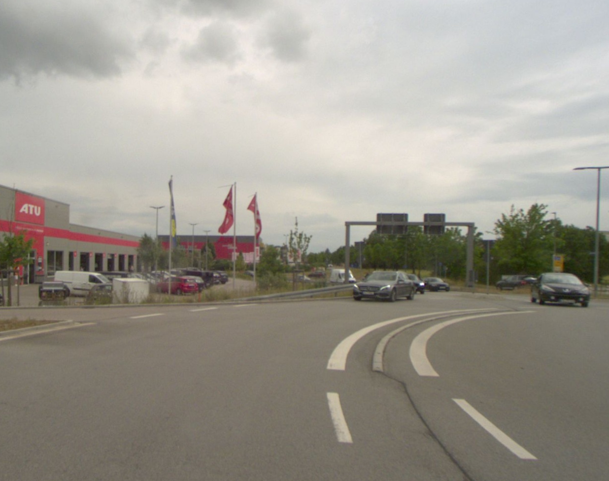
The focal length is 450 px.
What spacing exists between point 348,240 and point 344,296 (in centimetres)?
2184

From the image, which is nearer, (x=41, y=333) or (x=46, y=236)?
(x=41, y=333)

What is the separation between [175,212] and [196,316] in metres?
13.3

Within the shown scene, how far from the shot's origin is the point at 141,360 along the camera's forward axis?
7.23 m

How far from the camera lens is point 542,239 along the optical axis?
198 ft

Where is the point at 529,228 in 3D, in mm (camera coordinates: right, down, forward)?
(25431, -1201, 61341)

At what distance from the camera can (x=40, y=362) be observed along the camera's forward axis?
21.7 ft

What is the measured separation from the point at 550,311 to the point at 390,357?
49.6 feet

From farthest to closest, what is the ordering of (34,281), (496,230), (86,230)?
(496,230), (86,230), (34,281)

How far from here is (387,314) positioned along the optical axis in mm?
17110

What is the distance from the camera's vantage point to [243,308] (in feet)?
57.9

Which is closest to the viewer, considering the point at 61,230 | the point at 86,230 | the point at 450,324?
the point at 450,324

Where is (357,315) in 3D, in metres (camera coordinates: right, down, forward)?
(1.61, 2.59, 16.04)

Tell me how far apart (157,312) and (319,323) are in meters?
6.01

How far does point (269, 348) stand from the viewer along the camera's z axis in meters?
8.93

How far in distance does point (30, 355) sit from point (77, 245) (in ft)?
166

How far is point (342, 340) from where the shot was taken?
34.0 feet

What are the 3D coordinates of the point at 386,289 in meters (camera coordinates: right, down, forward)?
(3.40, 2.28, 21.86)

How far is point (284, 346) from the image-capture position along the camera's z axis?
9226 millimetres

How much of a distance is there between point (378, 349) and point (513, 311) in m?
12.8

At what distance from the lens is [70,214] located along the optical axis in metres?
48.0

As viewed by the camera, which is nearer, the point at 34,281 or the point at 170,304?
the point at 170,304

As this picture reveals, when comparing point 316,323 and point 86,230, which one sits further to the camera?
point 86,230
